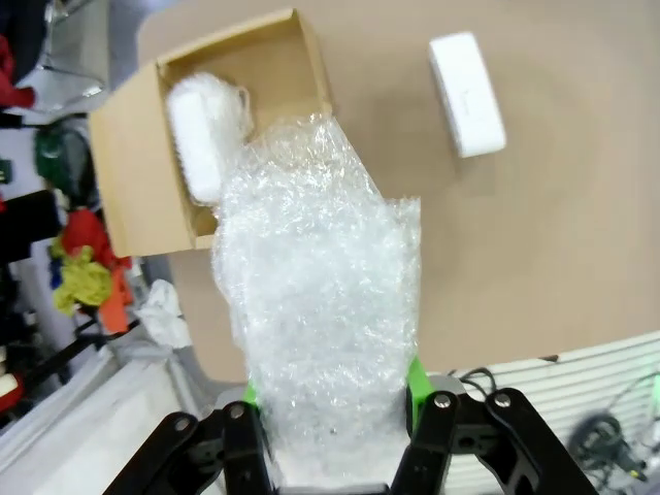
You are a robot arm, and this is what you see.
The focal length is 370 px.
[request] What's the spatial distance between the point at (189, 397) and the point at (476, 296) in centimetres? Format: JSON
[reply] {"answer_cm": 165.1}
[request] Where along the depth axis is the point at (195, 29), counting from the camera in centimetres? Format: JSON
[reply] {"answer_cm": 44.0}
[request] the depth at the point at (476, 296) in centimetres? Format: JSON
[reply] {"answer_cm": 47.5}
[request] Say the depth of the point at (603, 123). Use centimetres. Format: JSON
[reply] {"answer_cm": 38.5}
